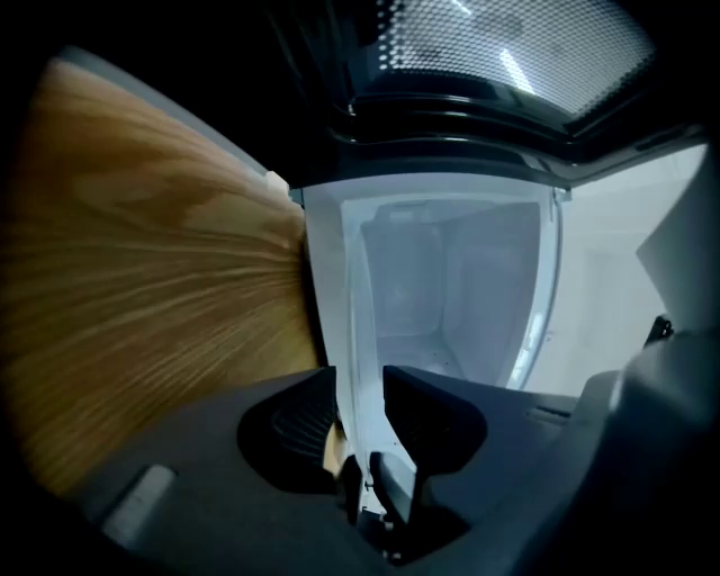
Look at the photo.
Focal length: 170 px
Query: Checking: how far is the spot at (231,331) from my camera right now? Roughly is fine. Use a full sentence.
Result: Along the camera's viewing axis, the spot at (231,331) is 0.08m out.
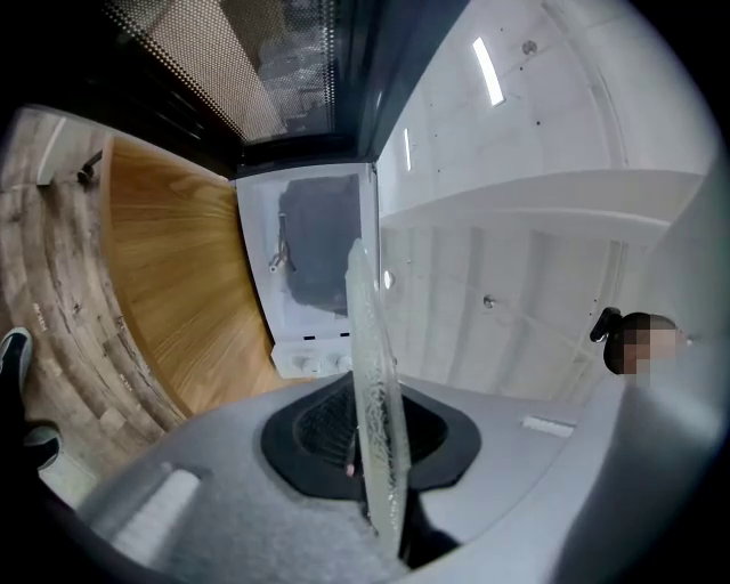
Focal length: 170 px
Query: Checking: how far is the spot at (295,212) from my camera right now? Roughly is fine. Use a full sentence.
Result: Along the camera's viewing axis, the spot at (295,212) is 0.28m out.
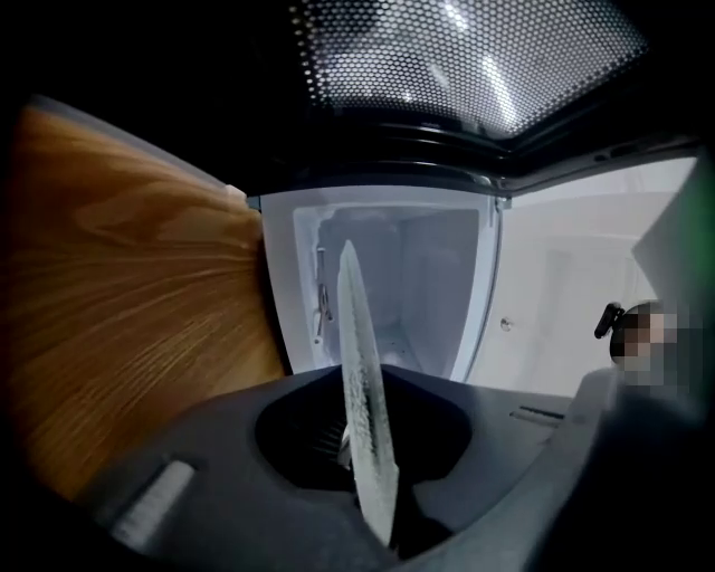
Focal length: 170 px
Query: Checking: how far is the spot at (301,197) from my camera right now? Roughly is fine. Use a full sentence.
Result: Along the camera's viewing axis, the spot at (301,197) is 0.12m out.
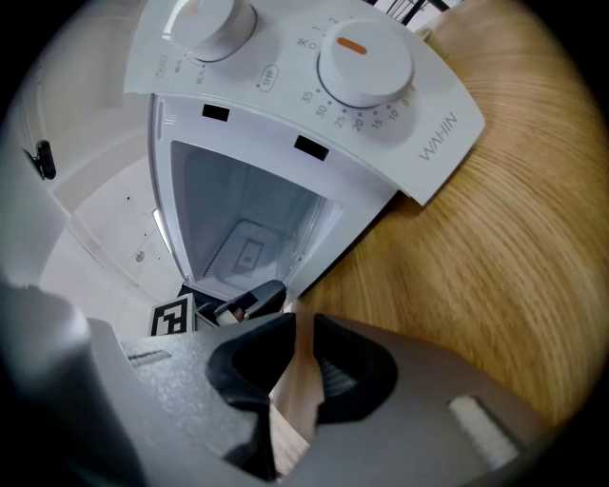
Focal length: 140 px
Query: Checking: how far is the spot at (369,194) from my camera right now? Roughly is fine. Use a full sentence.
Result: Along the camera's viewing axis, the spot at (369,194) is 0.11m out.
